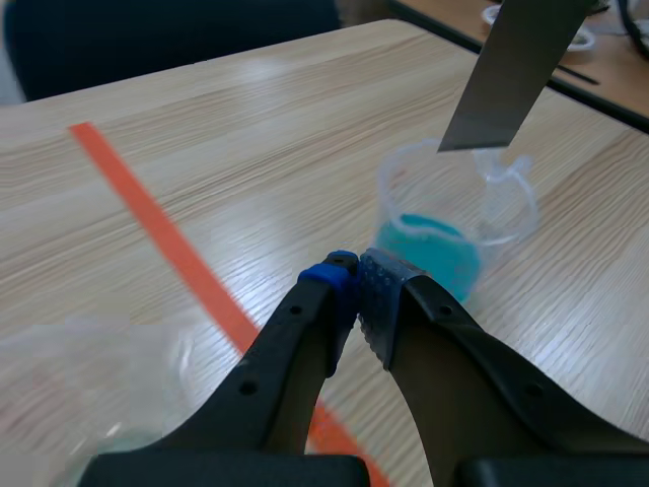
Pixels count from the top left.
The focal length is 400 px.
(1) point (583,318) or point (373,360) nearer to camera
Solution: point (373,360)
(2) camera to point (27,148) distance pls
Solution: approximately 34.7 cm
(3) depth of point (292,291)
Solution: approximately 9.6 cm
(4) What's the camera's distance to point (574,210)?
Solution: approximately 37.2 cm
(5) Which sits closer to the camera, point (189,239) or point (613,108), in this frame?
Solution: point (189,239)
